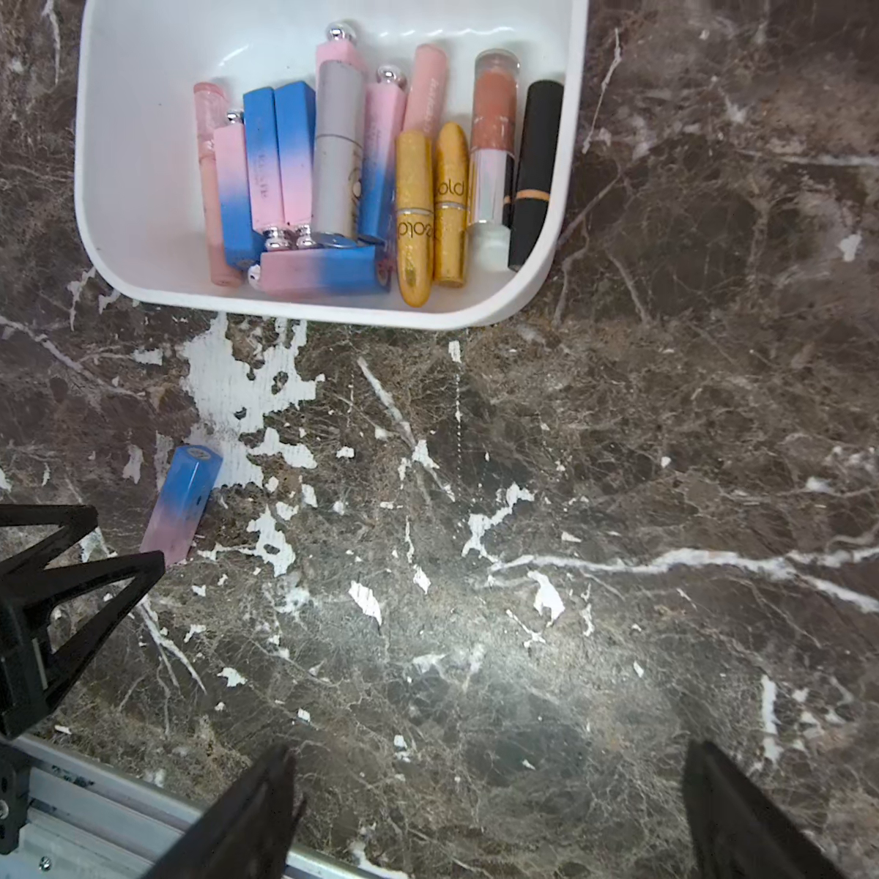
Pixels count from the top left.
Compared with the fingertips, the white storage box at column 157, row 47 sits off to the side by 18.3 cm to the left.
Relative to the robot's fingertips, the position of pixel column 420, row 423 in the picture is higher.
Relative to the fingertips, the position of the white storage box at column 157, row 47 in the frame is higher.
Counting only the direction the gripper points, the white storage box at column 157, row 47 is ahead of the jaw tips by 26.5 cm.
